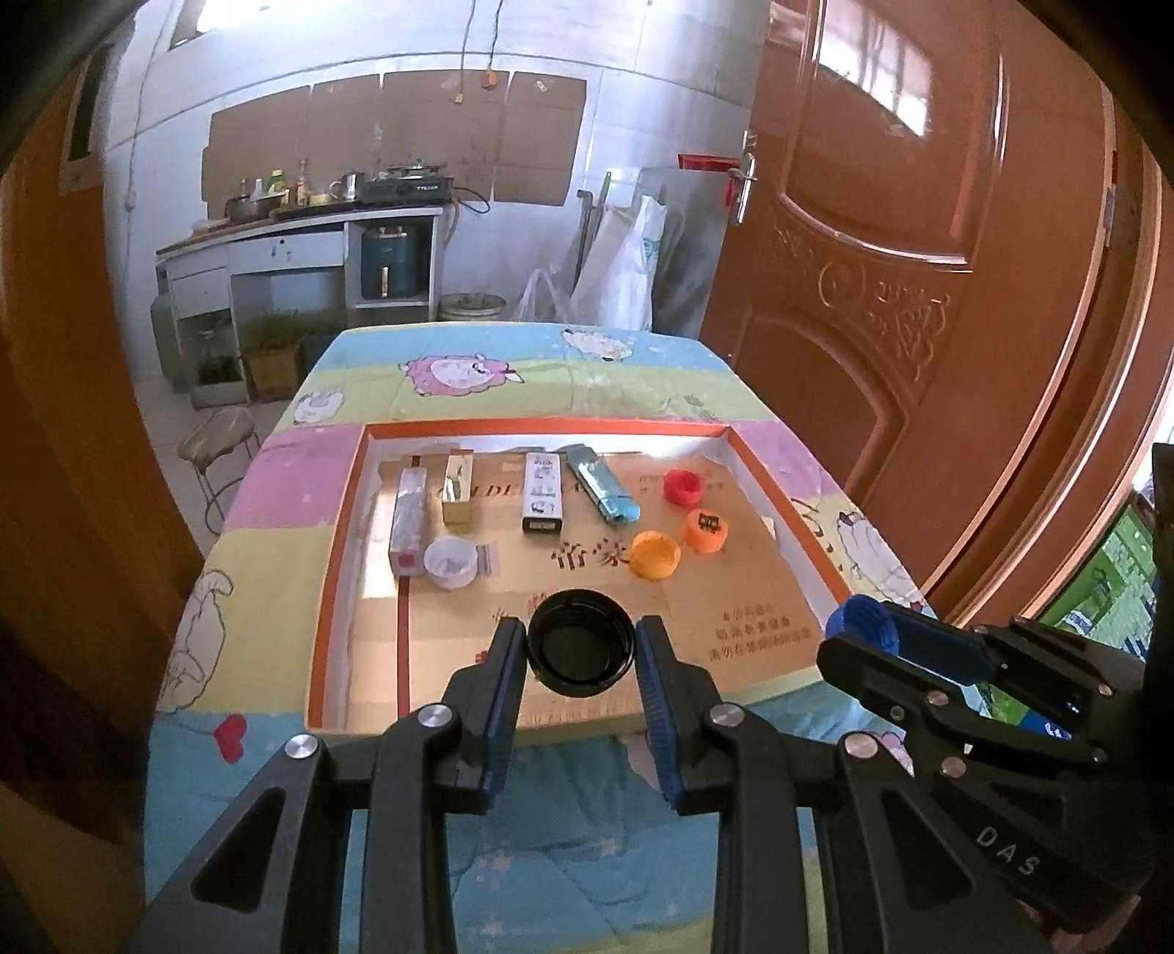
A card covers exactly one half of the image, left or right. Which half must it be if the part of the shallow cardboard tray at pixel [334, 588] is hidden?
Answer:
Left.
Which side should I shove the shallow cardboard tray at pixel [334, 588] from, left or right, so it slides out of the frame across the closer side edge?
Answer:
Right.
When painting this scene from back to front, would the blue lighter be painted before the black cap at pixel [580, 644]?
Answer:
Yes.
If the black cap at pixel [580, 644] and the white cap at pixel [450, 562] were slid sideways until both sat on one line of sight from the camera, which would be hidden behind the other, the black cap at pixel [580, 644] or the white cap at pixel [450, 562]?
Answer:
The white cap.
